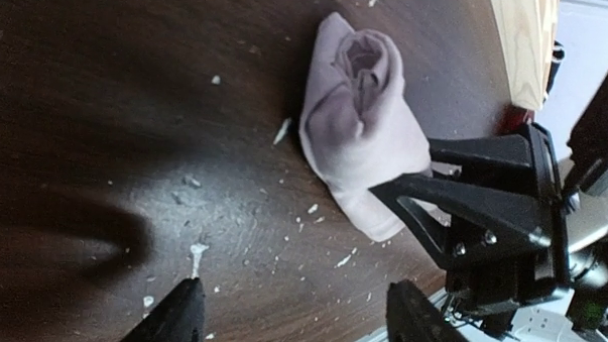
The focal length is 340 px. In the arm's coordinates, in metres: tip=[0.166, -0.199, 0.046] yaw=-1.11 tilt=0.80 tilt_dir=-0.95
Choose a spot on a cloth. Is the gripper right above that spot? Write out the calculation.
Cloth: pixel (362, 136)
Spot straight below the gripper: (223, 240)
Error right in the picture ≈ 0.034 m
Error up in the picture ≈ 0.042 m
Picture right, in the arm's axes = (cos(yaw), sin(yaw)) = (cos(-1.11), sin(-1.11)) = (0.445, -0.896)
Picture up, in the arm's axes = (-sin(yaw), cos(yaw)) = (0.896, 0.445)
Move = error right * picture right + error up * picture up = 0.034 * (0.445, -0.896) + 0.042 * (0.896, 0.445) = (0.053, -0.012) m
Goal = tip + move = (0.166, -0.199) + (0.053, -0.012) = (0.219, -0.211) m
Length of the move = sqrt(0.053^2 + (-0.012)^2) = 0.054 m
Lined up (within 0.02 m)? 0.054 >= 0.02, so no
